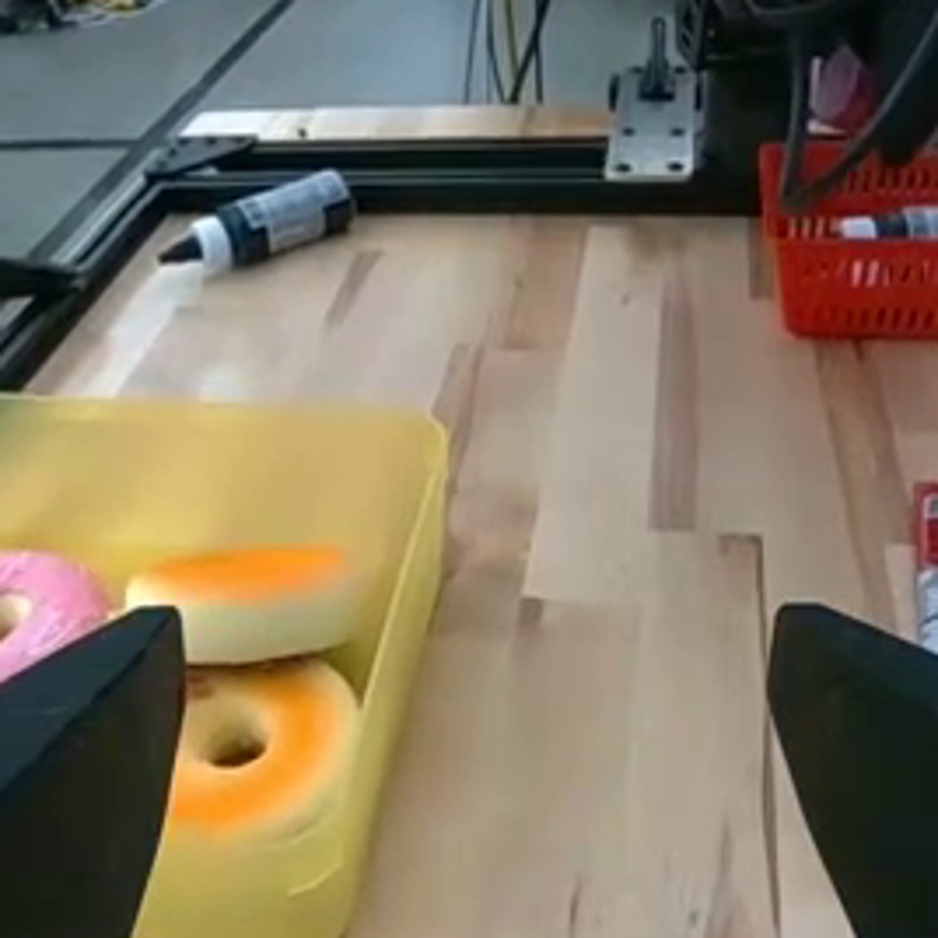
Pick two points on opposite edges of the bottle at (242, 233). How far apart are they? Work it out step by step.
True size ≈ 11.6 cm
Edge pixels: (166, 261), (351, 194)
Apparent size = sqrt((351 - 166)^2 + (261 - 194)^2) = 197 px
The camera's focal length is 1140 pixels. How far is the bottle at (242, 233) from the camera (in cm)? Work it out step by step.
Distance from the camera = focal length * true size / apparent size = 1140 * 11.6 / 197 = 67.1 cm
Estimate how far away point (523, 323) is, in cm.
58.3
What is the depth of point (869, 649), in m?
0.093
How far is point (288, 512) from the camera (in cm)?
44.6
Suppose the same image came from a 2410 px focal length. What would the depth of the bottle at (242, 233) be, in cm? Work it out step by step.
Distance from the camera = focal length * true size / apparent size = 2410 * 11.6 / 197 = 141.9 cm
